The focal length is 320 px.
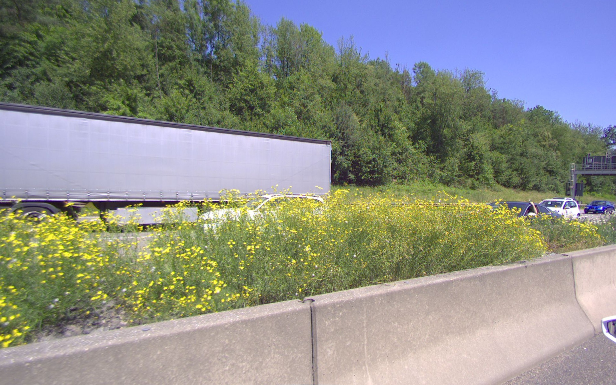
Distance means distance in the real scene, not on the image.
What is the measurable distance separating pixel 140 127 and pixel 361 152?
2723 cm

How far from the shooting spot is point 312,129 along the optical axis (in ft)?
106

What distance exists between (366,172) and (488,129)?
4444 centimetres

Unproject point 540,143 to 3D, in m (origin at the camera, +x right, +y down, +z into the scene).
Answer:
(54.41, -11.77, 74.77)

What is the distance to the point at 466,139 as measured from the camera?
58.5 meters

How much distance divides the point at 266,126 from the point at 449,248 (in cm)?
3450

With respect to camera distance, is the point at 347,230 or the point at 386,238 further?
the point at 347,230

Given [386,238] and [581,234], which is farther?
[581,234]

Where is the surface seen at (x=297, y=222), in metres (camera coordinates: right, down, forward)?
(-0.11, 0.23, 2.66)

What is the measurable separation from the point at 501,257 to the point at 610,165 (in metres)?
73.4

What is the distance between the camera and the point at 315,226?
2389 millimetres

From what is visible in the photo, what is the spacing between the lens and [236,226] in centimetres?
260

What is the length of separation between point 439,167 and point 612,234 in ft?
150

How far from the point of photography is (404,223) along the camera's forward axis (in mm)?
2972

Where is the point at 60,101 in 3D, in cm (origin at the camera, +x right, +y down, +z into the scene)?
(-1789, -639, 2264)

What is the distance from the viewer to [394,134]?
42.9 meters

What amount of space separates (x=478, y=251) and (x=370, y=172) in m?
33.6

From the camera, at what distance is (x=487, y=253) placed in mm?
3112

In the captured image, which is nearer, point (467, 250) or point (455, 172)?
point (467, 250)

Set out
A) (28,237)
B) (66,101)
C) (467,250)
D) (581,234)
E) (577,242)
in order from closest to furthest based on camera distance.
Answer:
(28,237) < (467,250) < (577,242) < (581,234) < (66,101)

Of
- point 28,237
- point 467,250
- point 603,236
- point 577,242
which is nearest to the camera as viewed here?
point 28,237

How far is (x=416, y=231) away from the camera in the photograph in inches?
115

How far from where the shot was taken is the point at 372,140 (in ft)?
120
